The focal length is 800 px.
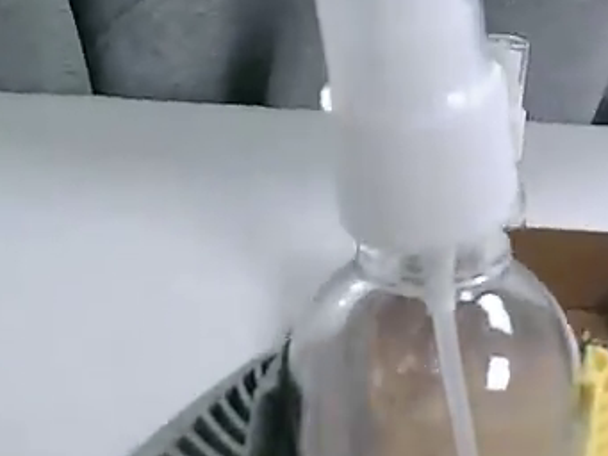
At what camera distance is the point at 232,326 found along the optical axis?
1.296ft

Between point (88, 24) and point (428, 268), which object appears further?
point (88, 24)

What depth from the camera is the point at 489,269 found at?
101 mm

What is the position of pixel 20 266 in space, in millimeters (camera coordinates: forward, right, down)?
(423, -140, 19)

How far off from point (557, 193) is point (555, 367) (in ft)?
1.35

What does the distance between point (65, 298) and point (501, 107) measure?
346mm

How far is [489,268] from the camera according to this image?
0.10 m

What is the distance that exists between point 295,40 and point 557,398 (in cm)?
46.7

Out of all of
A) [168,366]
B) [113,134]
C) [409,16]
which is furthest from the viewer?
[113,134]

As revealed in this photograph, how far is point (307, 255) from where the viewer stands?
1.412ft

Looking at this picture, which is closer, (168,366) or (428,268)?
(428,268)

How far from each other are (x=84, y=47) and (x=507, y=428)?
509mm

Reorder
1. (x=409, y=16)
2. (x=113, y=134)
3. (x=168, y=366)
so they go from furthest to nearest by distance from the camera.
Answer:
(x=113, y=134), (x=168, y=366), (x=409, y=16)

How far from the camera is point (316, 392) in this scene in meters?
0.11

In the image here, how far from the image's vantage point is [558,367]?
105 millimetres

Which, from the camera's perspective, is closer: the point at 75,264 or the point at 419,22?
the point at 419,22

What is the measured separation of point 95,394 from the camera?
14.58 inches

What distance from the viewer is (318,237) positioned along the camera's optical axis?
0.44m

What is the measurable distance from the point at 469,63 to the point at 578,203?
424 millimetres

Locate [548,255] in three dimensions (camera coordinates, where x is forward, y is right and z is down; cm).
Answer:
(38.4, 11.9, 1.4)

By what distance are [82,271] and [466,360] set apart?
347mm

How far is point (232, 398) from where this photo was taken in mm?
110

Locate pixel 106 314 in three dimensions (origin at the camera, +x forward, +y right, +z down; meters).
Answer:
(0.402, -0.094, 0.041)
